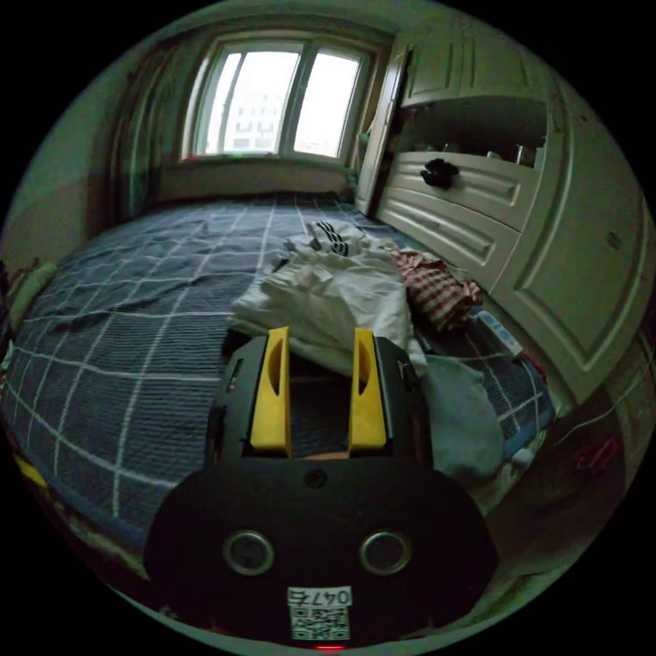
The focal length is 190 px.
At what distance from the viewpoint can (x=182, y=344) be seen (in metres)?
0.347

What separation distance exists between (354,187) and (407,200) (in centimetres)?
96.9

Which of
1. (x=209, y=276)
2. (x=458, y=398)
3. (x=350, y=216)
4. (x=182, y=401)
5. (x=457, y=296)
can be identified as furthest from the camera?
(x=350, y=216)

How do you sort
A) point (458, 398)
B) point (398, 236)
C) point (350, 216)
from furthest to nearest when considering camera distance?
point (350, 216)
point (398, 236)
point (458, 398)

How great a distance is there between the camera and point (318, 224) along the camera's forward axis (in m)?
0.678

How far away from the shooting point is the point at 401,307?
1.293ft

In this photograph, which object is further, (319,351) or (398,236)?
(398,236)

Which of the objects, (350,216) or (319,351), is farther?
(350,216)

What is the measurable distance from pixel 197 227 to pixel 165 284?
0.686 metres

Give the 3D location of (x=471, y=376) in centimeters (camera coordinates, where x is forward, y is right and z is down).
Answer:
(38.0, 34.0, 10.6)

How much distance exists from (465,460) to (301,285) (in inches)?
16.72

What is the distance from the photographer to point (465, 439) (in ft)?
0.883

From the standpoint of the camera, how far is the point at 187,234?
815 mm

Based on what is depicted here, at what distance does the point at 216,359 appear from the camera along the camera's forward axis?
341 mm

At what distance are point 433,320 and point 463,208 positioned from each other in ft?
2.383

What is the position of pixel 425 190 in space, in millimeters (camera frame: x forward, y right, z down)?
(893, 581, -858)

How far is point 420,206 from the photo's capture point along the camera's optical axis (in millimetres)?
957

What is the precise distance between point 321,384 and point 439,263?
0.525 m

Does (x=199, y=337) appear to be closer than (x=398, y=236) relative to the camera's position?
Yes

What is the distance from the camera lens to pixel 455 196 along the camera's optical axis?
2.336 ft

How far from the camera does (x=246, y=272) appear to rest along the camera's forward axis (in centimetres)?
59.3

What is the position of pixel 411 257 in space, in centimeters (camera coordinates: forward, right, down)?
(60.4, 28.3, -26.2)

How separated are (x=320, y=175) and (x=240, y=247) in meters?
1.716
